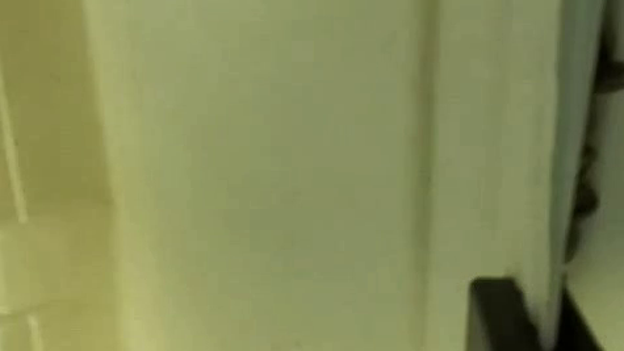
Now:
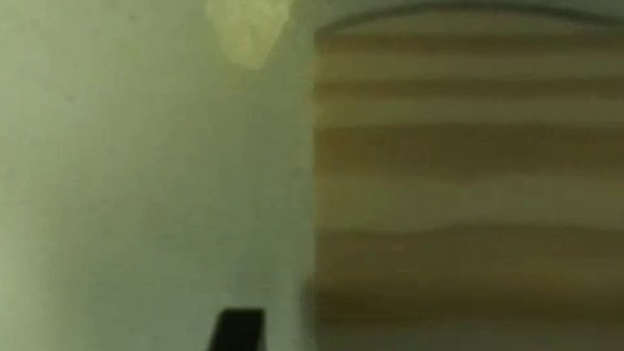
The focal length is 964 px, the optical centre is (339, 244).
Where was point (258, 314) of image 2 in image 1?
on the gripper
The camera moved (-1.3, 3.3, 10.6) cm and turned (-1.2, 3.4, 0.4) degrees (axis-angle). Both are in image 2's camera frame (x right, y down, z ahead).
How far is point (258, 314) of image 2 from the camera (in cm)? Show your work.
Match in image 1: it moves with the camera, so can't triangulate
Estimated depth ≈ 15.1 cm
